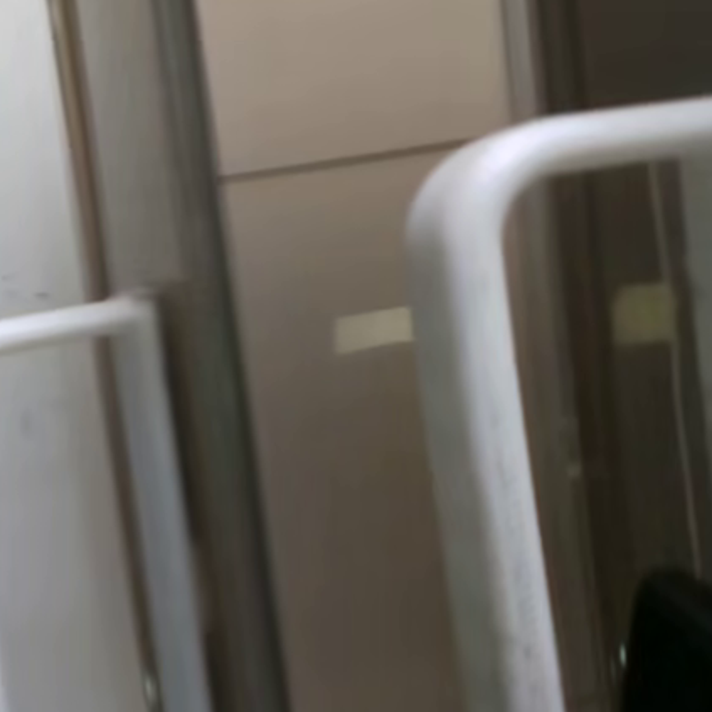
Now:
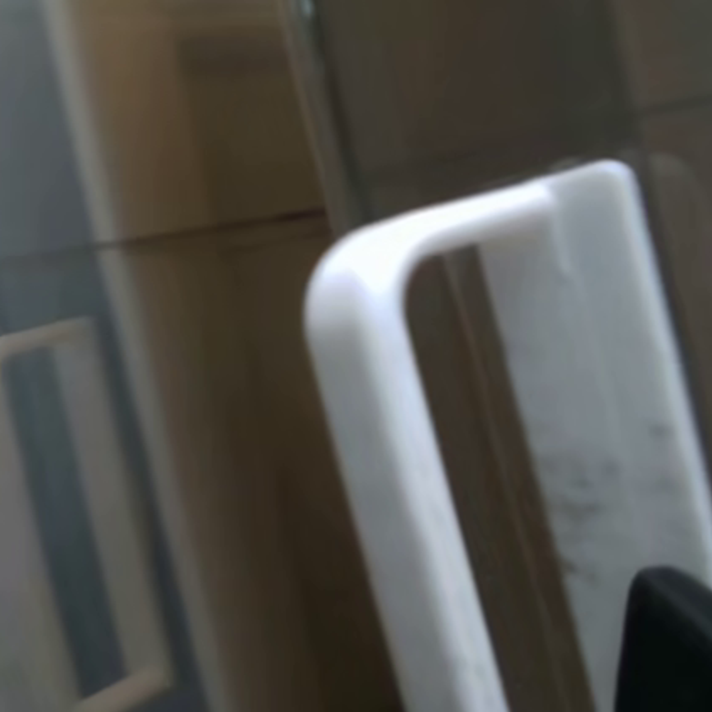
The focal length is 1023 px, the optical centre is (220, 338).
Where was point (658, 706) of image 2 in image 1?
on the gripper
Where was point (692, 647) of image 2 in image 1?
on the gripper
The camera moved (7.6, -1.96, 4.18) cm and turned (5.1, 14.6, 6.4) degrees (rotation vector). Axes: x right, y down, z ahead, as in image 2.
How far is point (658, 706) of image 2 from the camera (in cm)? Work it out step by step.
Same point in image 1: it moves with the camera, so can't triangulate
Estimated depth ≈ 10.9 cm
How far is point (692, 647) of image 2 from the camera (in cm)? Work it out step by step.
Same point in image 1: it moves with the camera, so can't triangulate
Estimated depth ≈ 10.1 cm
